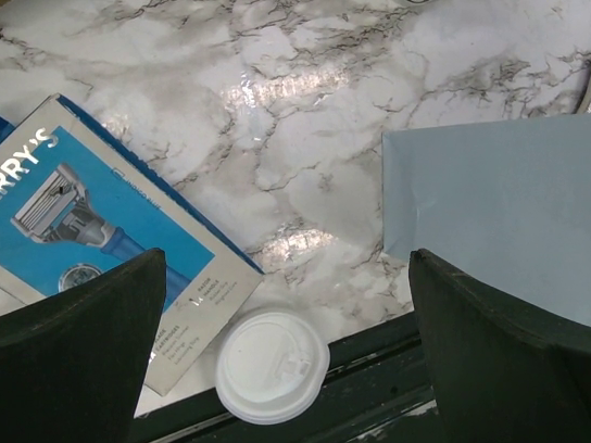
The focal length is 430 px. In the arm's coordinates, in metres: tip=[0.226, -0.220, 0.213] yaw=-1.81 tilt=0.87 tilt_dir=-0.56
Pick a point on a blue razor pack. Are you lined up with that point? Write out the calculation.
Blue razor pack: pixel (58, 204)
Spot straight below the gripper: (208, 214)
Offset right in the image ≈ -0.101 m
Offset up in the image ≈ 0.011 m
Image right, in the arm's axes = (cos(yaw), sin(yaw)) = (cos(-1.81), sin(-1.81)) = (-0.237, -0.972)
Image up, in the arm's axes = (-sin(yaw), cos(yaw)) = (0.972, -0.237)
Move = offset right · image right + offset up · image up = -0.101 · (-0.237, -0.972) + 0.011 · (0.972, -0.237) = (0.035, 0.096) m
Target = tip + move = (0.226, -0.220) + (0.035, 0.096) = (0.261, -0.124) m
Length of the move = √(0.035² + 0.096²) = 0.102 m
Lined up (within 0.02 m)? 0.102 ≥ 0.02, so no
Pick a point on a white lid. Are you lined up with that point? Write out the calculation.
White lid: pixel (273, 365)
Spot straight below the gripper: (208, 214)
Offset right in the image ≈ 0.048 m
Offset up in the image ≈ -0.125 m
Image right, in the arm's axes = (cos(yaw), sin(yaw)) = (cos(-1.81), sin(-1.81)) = (-0.237, -0.972)
Image up, in the arm's axes = (-sin(yaw), cos(yaw)) = (0.972, -0.237)
Move = offset right · image right + offset up · image up = 0.048 · (-0.237, -0.972) + (-0.125) · (0.972, -0.237) = (-0.133, -0.017) m
Target = tip + move = (0.226, -0.220) + (-0.133, -0.017) = (0.093, -0.237) m
Length of the move = √((-0.133)² + (-0.017)²) = 0.134 m
Lined up (within 0.02 m)? 0.134 ≥ 0.02, so no
